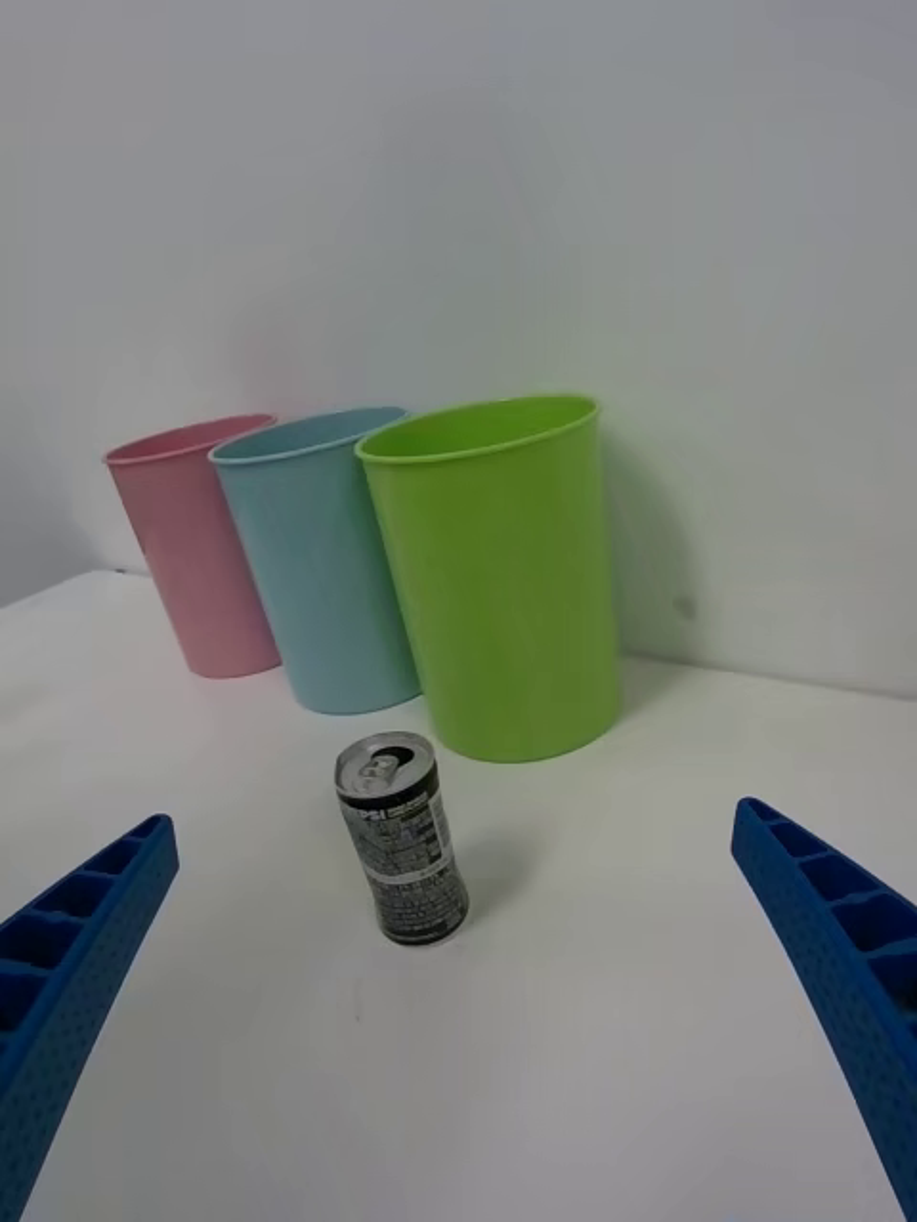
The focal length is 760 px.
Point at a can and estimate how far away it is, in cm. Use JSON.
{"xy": [390, 799], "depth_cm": 35.3}
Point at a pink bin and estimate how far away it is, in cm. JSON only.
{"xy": [170, 493], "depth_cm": 64.0}
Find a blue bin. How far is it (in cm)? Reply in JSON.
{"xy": [304, 516], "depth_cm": 54.3}
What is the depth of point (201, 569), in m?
0.671
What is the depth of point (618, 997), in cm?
34.5
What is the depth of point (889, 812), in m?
0.417
